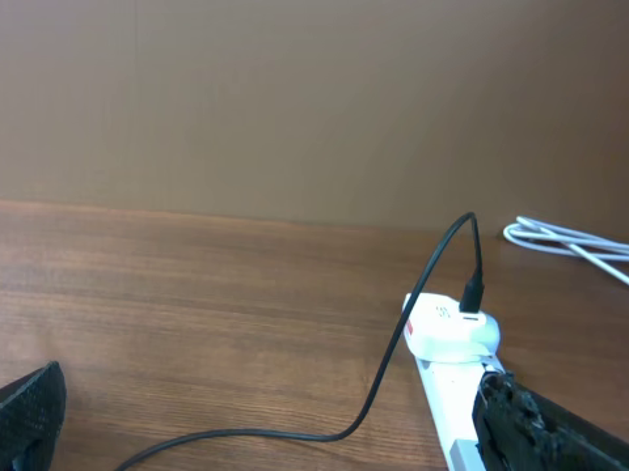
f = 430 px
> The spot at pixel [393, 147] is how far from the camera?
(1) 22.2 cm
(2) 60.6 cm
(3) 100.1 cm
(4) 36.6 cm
(2)
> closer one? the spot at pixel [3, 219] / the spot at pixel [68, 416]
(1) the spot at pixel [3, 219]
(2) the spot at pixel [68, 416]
(2)
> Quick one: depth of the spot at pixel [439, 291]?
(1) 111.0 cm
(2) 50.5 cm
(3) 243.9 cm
(2)
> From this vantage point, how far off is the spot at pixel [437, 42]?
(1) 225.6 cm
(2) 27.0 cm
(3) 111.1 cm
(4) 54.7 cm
(4)
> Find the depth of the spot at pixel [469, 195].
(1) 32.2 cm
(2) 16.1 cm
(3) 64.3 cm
(3)
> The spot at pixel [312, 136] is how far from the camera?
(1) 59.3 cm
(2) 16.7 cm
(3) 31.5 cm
(1)
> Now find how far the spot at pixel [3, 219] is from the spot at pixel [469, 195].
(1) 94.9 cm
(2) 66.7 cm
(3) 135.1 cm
(2)
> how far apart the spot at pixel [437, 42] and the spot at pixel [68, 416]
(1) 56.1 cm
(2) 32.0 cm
(1)
